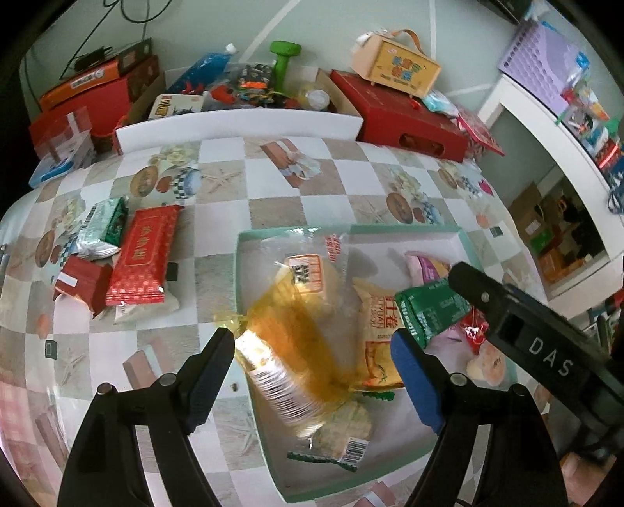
Question: Between the long red packet near <144, 257> and the mint-rimmed white tray near <355, 230>, which is nearer the lens?
Answer: The long red packet sits closer.

Question: The surface at <276, 219> is how far from the camera?
Answer: Approximately 26 centimetres.

Question: Which is at less depth: the green packet near <429, 312> or the yellow translucent packet near <289, 351>?
Answer: Should be the yellow translucent packet.

